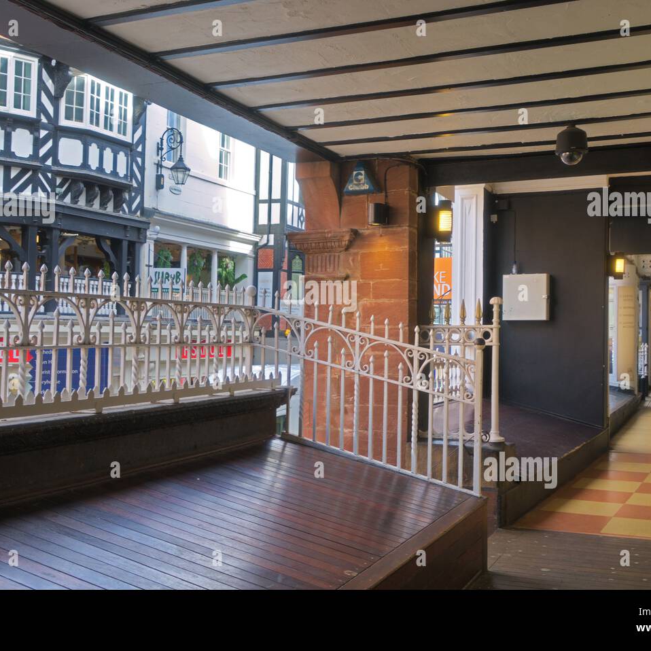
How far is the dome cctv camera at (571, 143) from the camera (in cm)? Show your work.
Edge pixels: (571, 124), (571, 166)
Real span ≈ 33.2 cm
Span in the image = 166 − 124 = 42 px
Focal length ≈ 710 px
Depth = focal length × real span / span in the image = 710 × 33.2 / 42 = 561.2 cm
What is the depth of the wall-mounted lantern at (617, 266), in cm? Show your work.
Edge pixels: (617, 254), (617, 279)
Real span ≈ 37.6 cm
Span in the image = 279 − 254 = 25 px
Depth = focal length × real span / span in the image = 710 × 37.6 / 25 = 1067.8 cm
